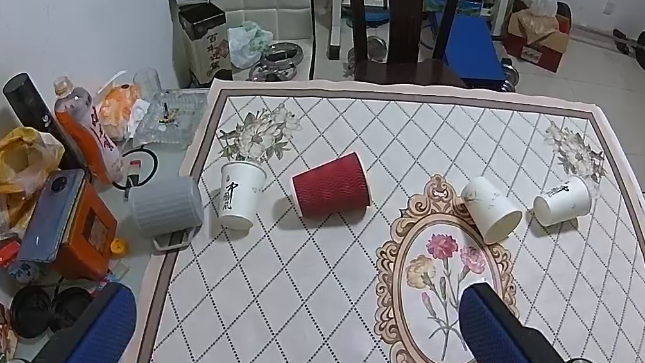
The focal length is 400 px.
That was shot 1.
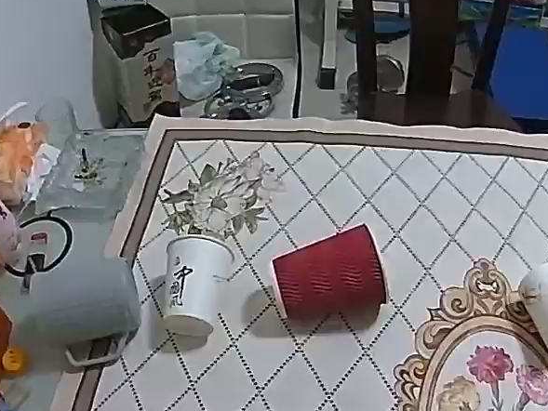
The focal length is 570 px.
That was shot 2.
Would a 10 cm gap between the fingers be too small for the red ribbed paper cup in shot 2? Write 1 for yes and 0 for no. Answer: 0
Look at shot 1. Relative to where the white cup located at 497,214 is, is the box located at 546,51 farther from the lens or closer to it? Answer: farther
